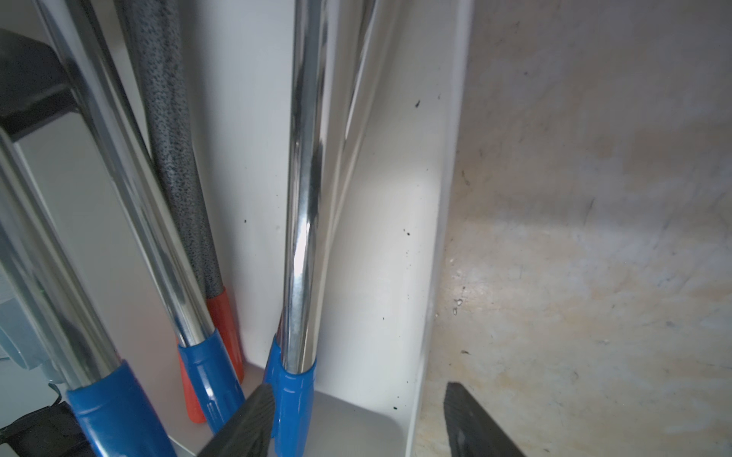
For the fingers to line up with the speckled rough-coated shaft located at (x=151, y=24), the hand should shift 10.9 cm to the left.
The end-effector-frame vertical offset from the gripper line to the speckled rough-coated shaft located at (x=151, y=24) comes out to 12.1 cm up.
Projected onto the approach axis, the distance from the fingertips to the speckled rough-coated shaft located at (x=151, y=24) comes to 9.9 cm.
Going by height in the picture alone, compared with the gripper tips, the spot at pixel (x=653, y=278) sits higher.
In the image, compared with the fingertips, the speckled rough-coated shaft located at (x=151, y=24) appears higher.
